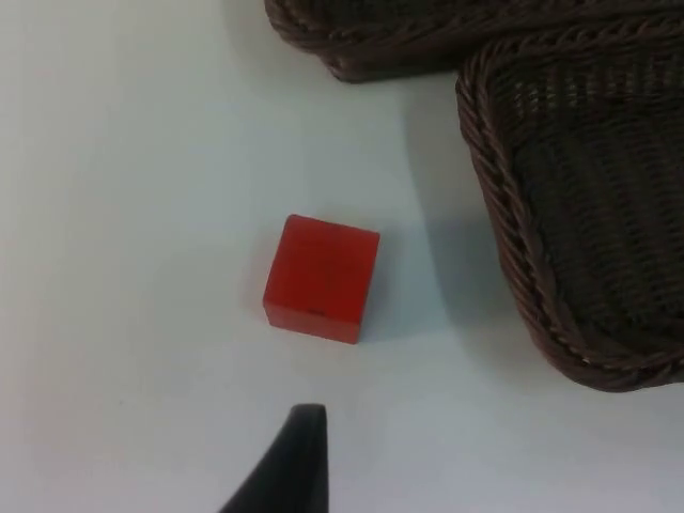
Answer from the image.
further back: the spot at pixel (184, 122) or the spot at pixel (526, 282)	The spot at pixel (184, 122).
further back: the spot at pixel (102, 319) or the spot at pixel (615, 368)	The spot at pixel (102, 319).
further back: the spot at pixel (98, 459) or the spot at pixel (30, 151)	The spot at pixel (30, 151).
the spot at pixel (307, 83) depth estimate	40.8 centimeters.
the spot at pixel (307, 83) to the spot at pixel (30, 151) dist	16.9 centimeters.
